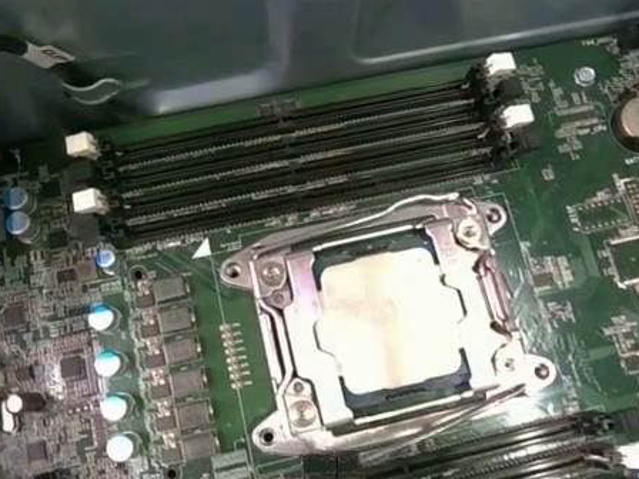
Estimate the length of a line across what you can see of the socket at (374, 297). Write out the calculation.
Real size ~ 7.6 cm
Endpoints: (354, 217), (412, 440)
Size in pixels = sqrt((412 - 354)**2 + (440 - 217)**2) = 230 px
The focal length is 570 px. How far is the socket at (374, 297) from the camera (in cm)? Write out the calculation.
Depth = focal length * real size / size in pixels = 570 * 7.6 / 230 = 18.8 cm
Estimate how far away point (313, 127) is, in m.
0.207
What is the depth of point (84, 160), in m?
0.186
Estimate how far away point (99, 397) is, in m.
0.184
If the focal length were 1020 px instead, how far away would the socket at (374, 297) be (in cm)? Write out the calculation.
Depth = focal length * real size / size in pixels = 1020 * 7.6 / 230 = 33.7 cm
